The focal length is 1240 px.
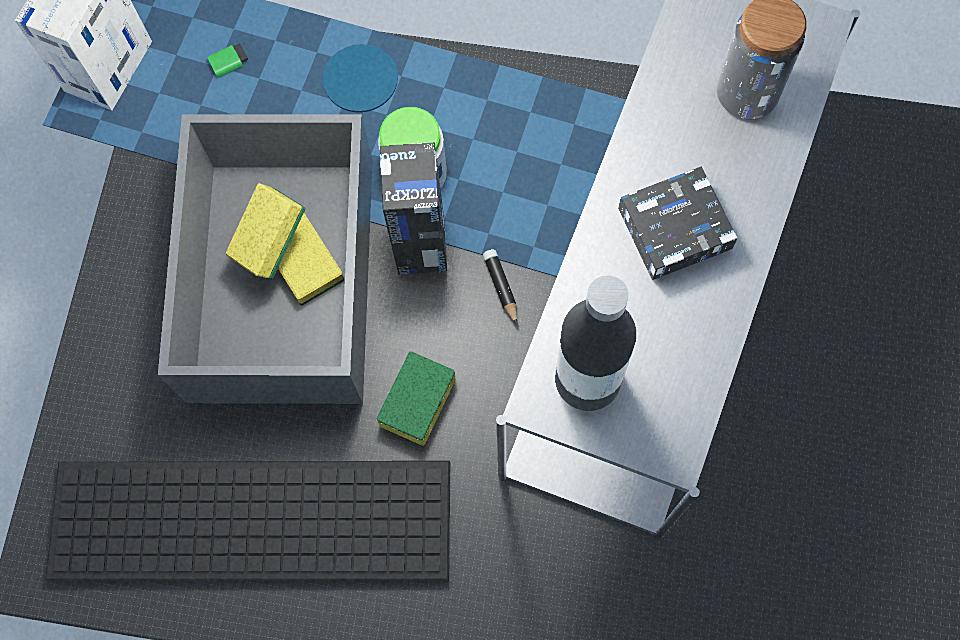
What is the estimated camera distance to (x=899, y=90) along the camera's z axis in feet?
7.104

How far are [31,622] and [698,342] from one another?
1274 millimetres

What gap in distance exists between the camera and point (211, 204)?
4.815ft

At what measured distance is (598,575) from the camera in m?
1.330

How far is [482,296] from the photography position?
4.694 feet

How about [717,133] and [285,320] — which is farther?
[285,320]

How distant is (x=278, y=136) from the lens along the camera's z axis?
1402 mm

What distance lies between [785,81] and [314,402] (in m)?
0.615

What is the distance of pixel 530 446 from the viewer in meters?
1.362

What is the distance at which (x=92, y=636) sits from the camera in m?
1.906

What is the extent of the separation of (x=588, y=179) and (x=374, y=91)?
283 millimetres

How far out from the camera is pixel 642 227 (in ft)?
3.705

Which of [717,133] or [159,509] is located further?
[159,509]

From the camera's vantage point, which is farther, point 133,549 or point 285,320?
point 285,320

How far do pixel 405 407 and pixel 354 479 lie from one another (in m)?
0.096

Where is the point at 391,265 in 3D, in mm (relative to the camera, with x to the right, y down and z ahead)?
(-103, -64, 1445)

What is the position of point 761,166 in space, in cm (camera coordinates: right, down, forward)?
(26.8, -14.6, 117.7)
